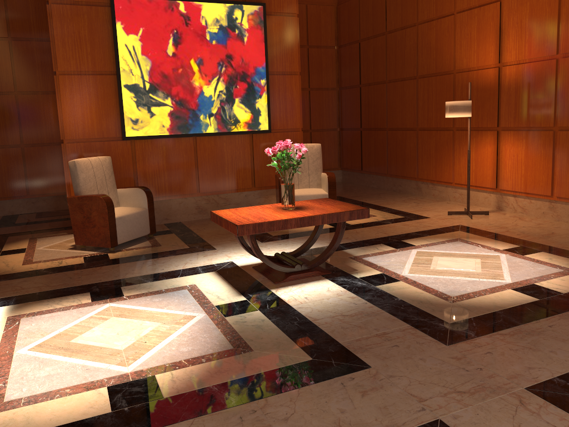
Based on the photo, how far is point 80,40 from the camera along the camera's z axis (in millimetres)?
5834

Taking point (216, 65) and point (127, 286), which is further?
point (216, 65)

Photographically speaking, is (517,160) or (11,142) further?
(11,142)

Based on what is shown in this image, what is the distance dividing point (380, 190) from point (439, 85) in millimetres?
2167

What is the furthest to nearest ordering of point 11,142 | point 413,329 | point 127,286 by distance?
point 11,142 > point 127,286 > point 413,329

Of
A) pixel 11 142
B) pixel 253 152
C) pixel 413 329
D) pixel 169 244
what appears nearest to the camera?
pixel 413 329

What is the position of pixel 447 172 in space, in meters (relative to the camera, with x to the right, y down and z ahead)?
(2.40, -0.32, 7.27)

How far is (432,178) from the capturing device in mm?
7582

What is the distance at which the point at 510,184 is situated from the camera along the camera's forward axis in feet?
20.5

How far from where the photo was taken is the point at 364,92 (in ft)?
29.5

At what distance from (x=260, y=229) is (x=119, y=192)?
2.73m

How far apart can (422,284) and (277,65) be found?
4151 mm

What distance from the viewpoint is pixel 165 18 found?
20.1 feet

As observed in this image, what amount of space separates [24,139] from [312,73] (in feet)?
17.0

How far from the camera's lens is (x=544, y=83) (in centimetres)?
568

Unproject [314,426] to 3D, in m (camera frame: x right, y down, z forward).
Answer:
(0.13, 0.99, 2.08)

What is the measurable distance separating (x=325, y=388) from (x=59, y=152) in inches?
270

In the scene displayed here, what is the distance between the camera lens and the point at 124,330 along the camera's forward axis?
10.3ft

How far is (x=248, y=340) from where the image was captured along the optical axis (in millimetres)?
2931

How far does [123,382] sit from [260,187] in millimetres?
4660

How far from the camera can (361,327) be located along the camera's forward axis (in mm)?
3045

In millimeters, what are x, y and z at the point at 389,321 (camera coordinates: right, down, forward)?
(664, 810, 3120)

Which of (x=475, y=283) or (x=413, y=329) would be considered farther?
(x=475, y=283)
